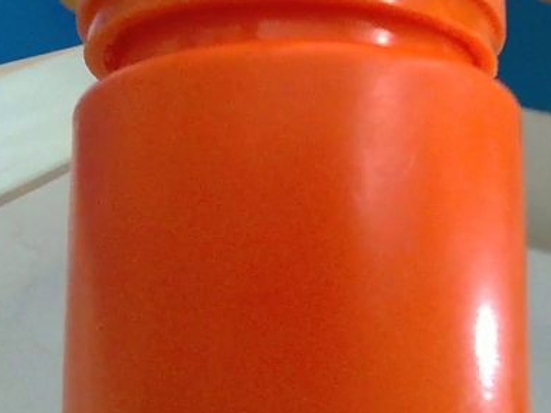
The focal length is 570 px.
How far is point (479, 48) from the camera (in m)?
0.062
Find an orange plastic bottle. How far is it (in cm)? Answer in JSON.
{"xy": [295, 405], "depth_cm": 4.9}
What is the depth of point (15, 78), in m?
0.557
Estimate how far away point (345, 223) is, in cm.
5.0
